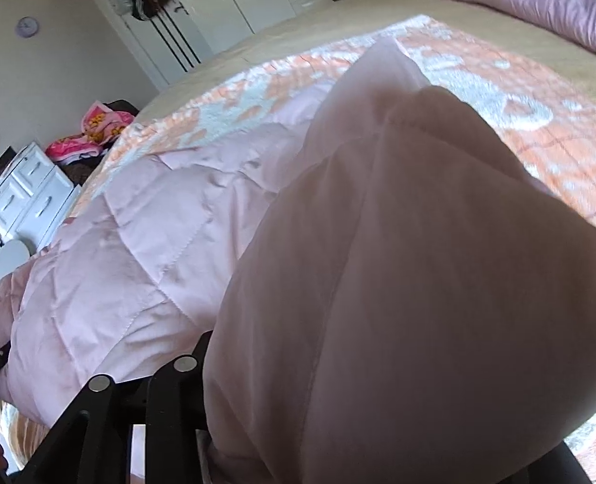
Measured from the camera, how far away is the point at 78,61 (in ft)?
5.831

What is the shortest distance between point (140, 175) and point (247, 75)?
49.5 cm

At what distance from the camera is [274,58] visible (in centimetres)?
71.1

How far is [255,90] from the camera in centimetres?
55.1

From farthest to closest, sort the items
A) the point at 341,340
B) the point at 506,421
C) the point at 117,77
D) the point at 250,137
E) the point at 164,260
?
1. the point at 117,77
2. the point at 250,137
3. the point at 164,260
4. the point at 341,340
5. the point at 506,421

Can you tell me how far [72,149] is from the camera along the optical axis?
1.418 m

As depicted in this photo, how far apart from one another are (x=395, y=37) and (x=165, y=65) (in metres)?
3.251

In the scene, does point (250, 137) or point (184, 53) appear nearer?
point (250, 137)

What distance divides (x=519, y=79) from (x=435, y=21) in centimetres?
36.1

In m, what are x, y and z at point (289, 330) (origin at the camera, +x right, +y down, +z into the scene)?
(-0.002, 0.023, 0.076)

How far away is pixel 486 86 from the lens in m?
0.255

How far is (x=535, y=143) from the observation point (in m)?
0.179

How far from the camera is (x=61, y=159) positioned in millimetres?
1363

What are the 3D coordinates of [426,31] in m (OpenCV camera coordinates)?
(0.250, -0.412, 0.436)

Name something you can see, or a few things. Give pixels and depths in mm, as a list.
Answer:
- coat (127, 266): 145 mm

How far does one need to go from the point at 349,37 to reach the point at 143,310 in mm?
713

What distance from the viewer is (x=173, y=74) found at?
2.815 metres

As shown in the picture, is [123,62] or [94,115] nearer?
[94,115]
